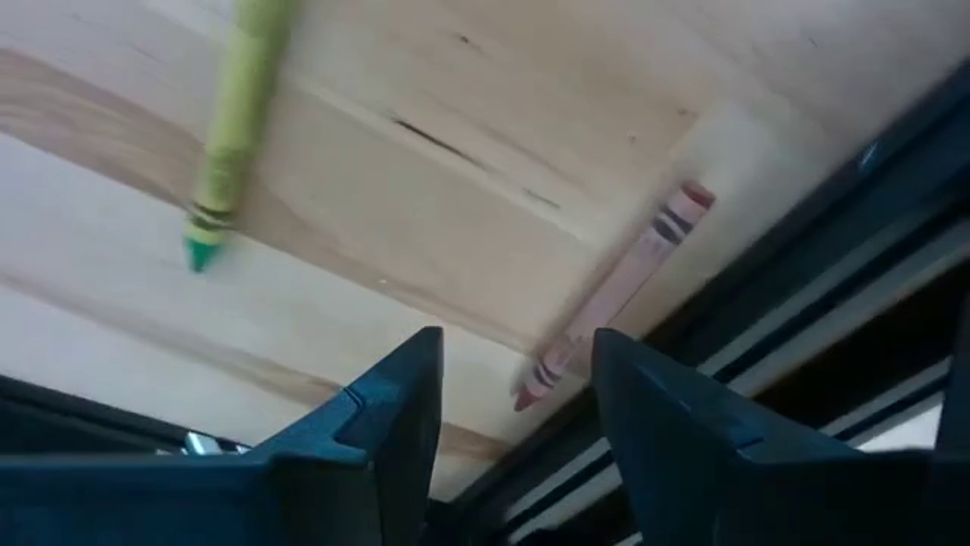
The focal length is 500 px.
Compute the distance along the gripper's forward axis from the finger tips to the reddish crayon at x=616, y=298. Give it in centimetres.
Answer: The reddish crayon at x=616, y=298 is 4.8 centimetres ahead.
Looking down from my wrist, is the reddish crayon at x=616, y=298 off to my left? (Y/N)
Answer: N
